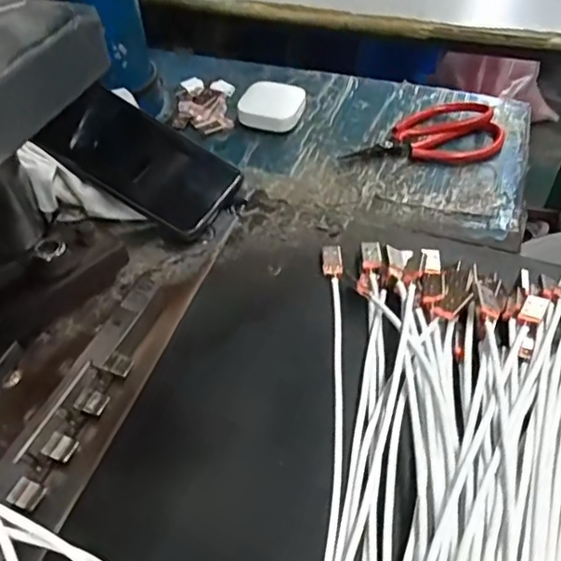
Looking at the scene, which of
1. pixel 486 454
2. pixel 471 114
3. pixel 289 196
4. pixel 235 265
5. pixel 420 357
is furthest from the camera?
pixel 471 114

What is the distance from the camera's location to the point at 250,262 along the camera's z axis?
36.1 centimetres

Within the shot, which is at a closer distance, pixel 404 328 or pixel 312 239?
pixel 404 328

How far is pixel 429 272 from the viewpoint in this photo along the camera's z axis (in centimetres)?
34.9

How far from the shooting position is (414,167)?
0.423 metres

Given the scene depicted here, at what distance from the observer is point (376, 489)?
0.830 ft

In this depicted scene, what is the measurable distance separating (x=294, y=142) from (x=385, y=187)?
88 millimetres

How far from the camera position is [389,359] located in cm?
29.8

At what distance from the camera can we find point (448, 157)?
0.421m

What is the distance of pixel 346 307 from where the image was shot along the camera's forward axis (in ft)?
1.093

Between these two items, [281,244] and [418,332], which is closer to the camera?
[418,332]

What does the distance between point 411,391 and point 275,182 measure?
0.652 ft

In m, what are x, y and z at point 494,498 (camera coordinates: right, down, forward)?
(0.088, 0.089, 0.234)

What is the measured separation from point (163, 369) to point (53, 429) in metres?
0.063

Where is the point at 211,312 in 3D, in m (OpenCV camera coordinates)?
(-0.041, 0.019, 0.333)

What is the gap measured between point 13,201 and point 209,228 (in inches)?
4.83

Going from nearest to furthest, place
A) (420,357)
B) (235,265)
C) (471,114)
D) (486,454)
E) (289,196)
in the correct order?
1. (486,454)
2. (420,357)
3. (235,265)
4. (289,196)
5. (471,114)

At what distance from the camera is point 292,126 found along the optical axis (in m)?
0.450

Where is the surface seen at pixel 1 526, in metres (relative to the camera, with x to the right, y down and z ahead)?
(-0.110, 0.097, 0.225)

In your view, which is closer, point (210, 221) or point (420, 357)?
point (420, 357)

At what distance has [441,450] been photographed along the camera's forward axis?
10.04 inches

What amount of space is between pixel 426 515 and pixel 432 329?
10.0 centimetres

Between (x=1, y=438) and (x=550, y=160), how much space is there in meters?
1.931
